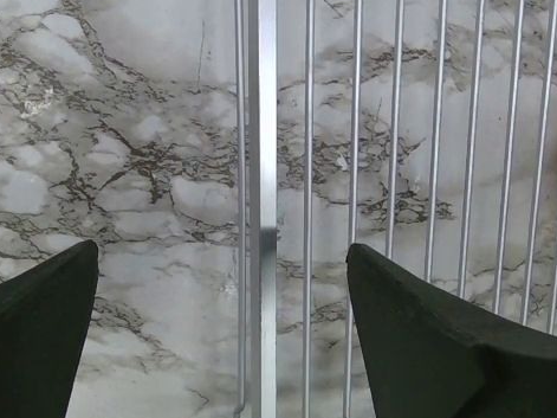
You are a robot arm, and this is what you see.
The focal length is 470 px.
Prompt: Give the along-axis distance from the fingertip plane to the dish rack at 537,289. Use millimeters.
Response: 81 millimeters.

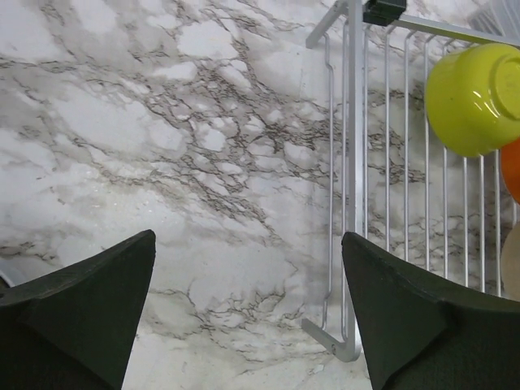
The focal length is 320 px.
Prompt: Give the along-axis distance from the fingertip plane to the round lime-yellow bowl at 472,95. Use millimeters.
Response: 172 millimeters.

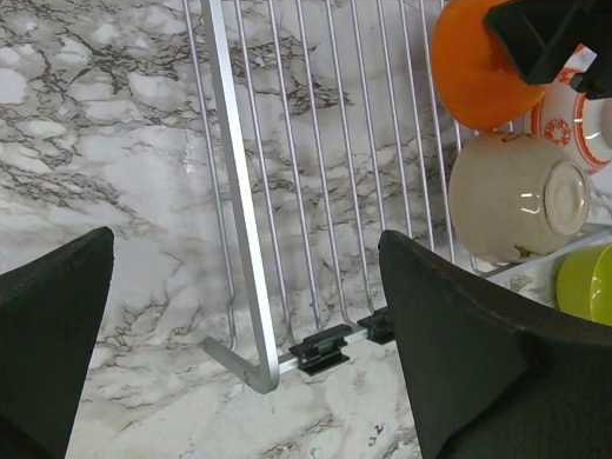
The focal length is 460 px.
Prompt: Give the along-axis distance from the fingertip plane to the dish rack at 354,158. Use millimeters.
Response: 186 millimeters.

